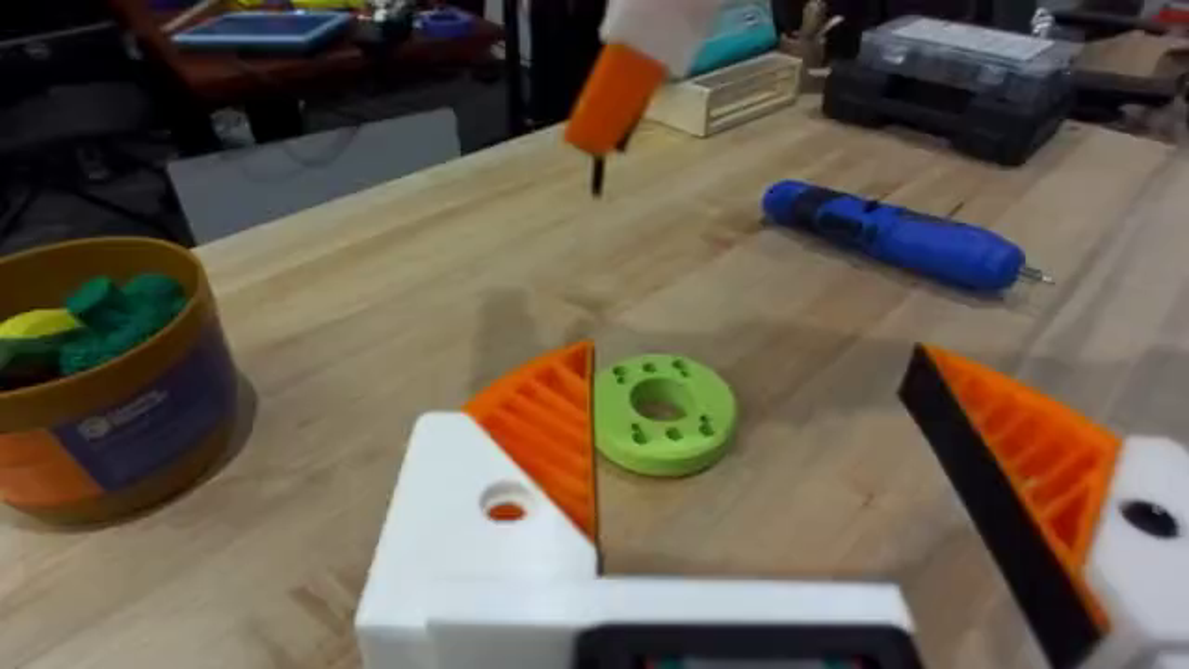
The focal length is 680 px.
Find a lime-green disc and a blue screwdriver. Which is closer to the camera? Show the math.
Lime-green disc: at (662, 396), depth ≈ 41.8 cm
Blue screwdriver: at (939, 248), depth ≈ 51.4 cm
Depths: 41.8 < 51.4
Closer to the camera: lime-green disc
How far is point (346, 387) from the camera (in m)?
0.436
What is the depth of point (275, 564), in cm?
33.2
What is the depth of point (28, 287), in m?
0.376
